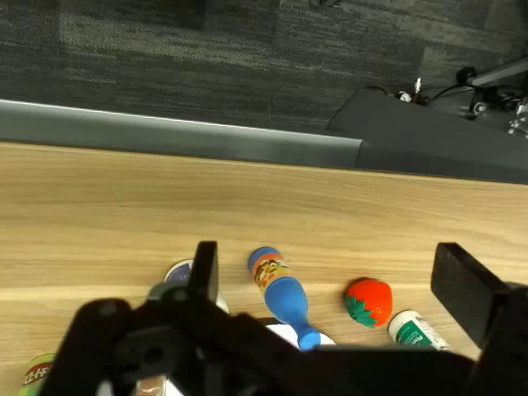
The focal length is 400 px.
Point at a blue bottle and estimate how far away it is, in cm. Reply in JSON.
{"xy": [277, 282], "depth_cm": 32.3}
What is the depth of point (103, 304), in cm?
10.7
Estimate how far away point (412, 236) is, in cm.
41.9
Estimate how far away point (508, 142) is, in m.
0.660
